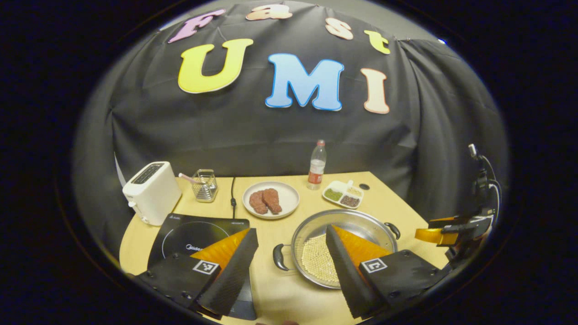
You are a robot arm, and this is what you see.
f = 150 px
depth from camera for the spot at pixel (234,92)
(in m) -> 0.490 m, roughly.
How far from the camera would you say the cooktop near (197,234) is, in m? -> Close to 0.286 m.
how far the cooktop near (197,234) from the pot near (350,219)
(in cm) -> 43.1 cm
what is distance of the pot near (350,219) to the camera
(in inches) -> Close to 14.6 in.
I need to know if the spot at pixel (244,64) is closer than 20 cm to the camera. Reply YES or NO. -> NO
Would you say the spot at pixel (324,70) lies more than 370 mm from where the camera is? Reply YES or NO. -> YES
